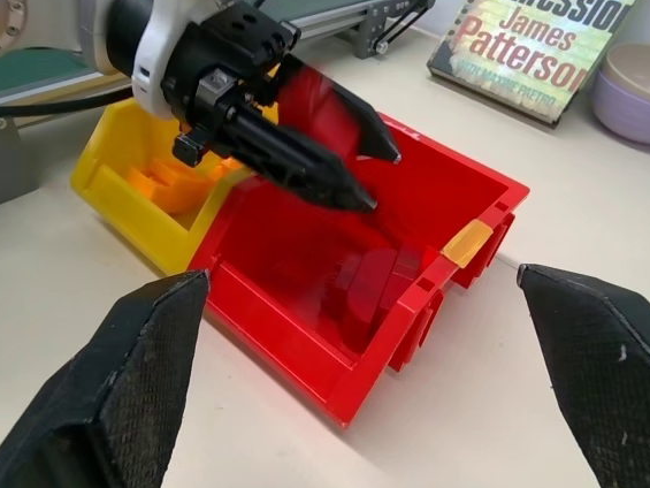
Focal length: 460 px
- pixel (x=231, y=253) depth: 10 inches
- camera-to-bin at pixel (x=451, y=212) distance: 12 inches
- distance camera to pixel (x=353, y=24): 22 inches
- pixel (x=368, y=466) distance from lens: 9 inches
- pixel (x=169, y=54) to pixel (x=368, y=466) straight line: 8 inches
- distance from camera to pixel (x=169, y=54): 7 inches
- distance from camera to pixel (x=150, y=370): 3 inches
- depth at pixel (x=335, y=428): 9 inches
